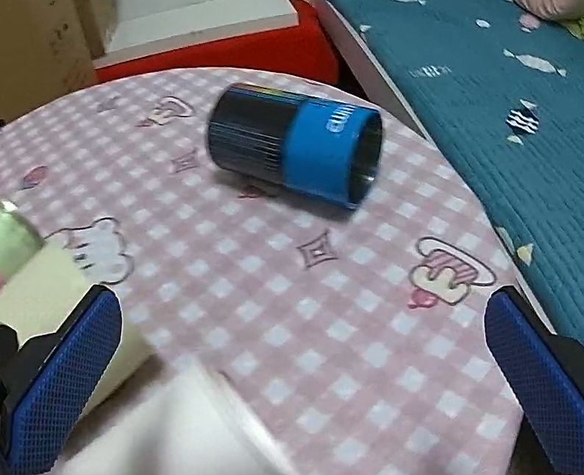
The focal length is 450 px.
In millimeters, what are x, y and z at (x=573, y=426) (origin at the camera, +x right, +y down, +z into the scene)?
(53, 39, 70)

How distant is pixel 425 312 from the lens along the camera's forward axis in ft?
0.815

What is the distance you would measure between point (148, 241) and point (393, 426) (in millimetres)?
202

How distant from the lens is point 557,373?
79 millimetres

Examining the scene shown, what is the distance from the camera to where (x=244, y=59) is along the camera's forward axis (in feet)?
4.342

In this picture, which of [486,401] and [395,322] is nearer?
[486,401]

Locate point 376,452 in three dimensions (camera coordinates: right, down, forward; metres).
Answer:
(0.039, 0.105, 0.200)

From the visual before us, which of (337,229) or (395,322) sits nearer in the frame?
(395,322)

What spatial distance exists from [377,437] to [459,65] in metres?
0.968

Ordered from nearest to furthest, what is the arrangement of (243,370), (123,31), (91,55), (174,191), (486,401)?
1. (486,401)
2. (243,370)
3. (174,191)
4. (91,55)
5. (123,31)

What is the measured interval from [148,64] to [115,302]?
136.6cm

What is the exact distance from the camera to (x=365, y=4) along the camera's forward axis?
1.247 metres

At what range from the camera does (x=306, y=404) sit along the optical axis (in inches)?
8.74

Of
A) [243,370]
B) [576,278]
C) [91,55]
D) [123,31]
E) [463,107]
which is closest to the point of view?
[243,370]

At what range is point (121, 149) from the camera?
0.387m

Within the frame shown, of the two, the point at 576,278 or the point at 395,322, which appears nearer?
the point at 395,322

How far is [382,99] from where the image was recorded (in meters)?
1.056

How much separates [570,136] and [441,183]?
63.0cm

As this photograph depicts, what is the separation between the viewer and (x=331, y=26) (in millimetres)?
1371

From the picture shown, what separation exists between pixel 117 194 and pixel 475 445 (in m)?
0.308

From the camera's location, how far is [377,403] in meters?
0.217

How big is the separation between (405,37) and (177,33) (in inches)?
28.71

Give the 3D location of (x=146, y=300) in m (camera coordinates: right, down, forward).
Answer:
(-0.091, 0.042, 0.276)
